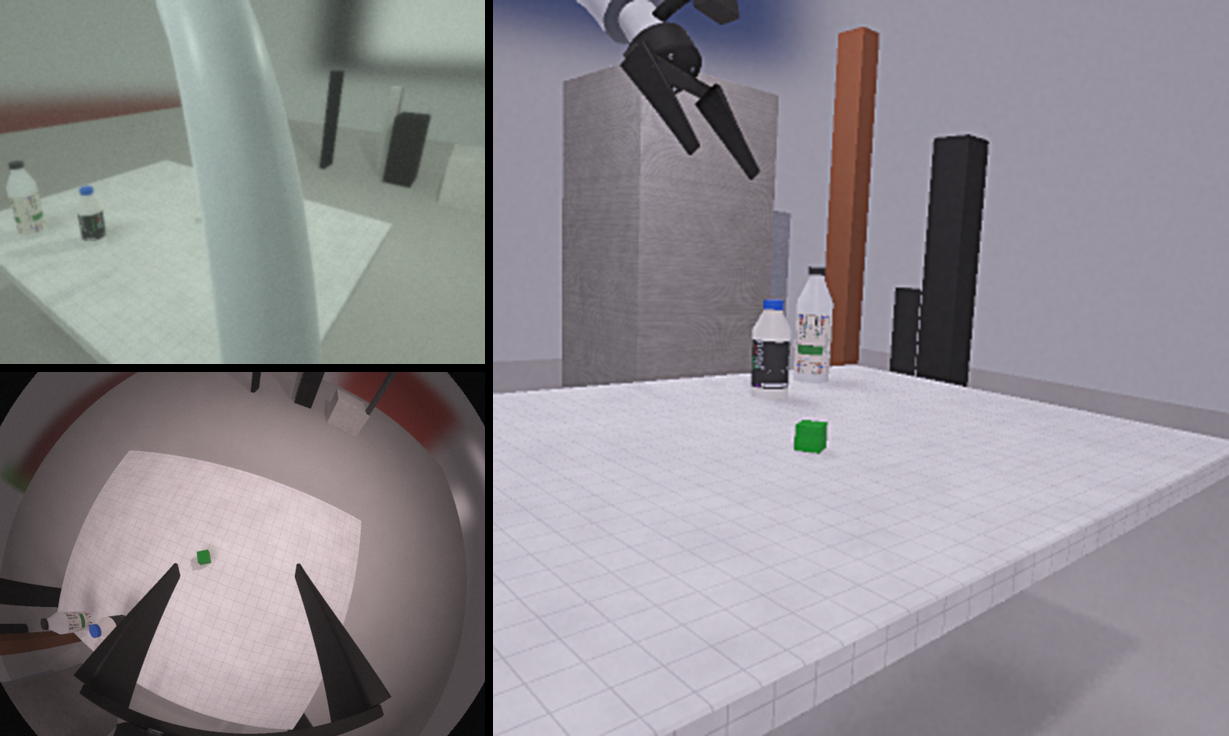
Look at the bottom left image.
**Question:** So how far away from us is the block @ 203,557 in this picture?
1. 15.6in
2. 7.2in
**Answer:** 1

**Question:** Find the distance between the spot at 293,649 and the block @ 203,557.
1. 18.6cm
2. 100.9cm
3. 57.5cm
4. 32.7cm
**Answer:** 4

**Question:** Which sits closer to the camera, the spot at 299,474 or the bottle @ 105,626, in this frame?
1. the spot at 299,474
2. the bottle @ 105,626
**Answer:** 2

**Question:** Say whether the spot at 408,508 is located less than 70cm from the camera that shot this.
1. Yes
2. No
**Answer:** 2

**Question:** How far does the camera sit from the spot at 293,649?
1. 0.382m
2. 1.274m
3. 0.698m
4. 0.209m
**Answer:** 1

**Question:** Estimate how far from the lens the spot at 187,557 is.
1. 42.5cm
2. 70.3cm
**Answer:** 1

